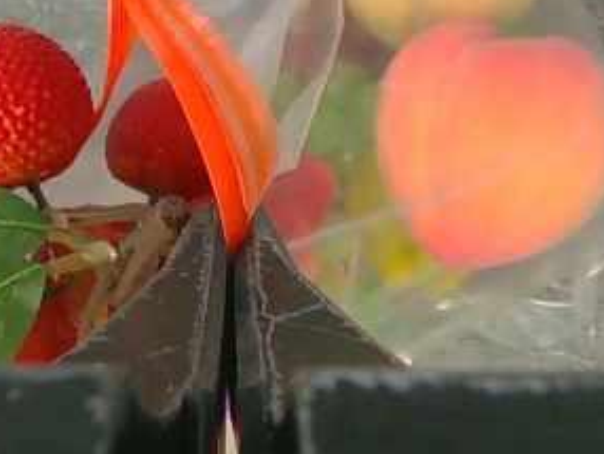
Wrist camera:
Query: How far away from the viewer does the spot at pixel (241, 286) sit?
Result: 107 millimetres.
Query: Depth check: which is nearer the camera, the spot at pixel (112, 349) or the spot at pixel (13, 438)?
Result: The spot at pixel (13, 438).
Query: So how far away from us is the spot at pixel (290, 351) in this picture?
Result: 85 millimetres.
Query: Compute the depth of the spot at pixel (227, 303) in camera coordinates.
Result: 106 millimetres.
